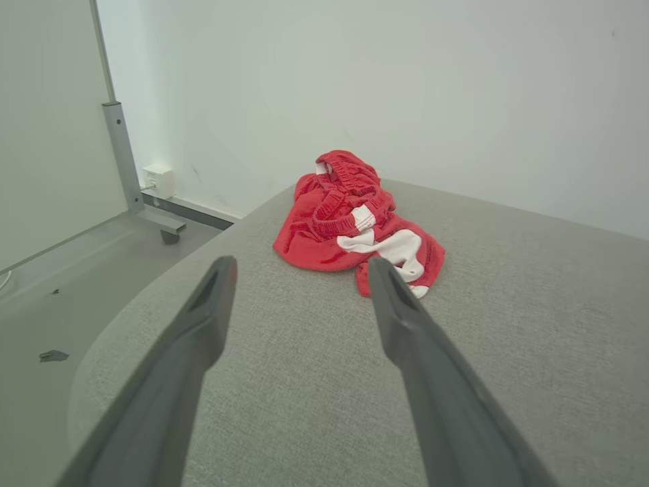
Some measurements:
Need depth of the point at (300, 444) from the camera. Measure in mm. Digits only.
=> 196
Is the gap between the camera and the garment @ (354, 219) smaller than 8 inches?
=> no
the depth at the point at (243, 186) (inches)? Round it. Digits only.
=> 35
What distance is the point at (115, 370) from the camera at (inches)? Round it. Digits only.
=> 9
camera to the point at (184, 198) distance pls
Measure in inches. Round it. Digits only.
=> 40
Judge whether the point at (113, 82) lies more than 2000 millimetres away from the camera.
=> no
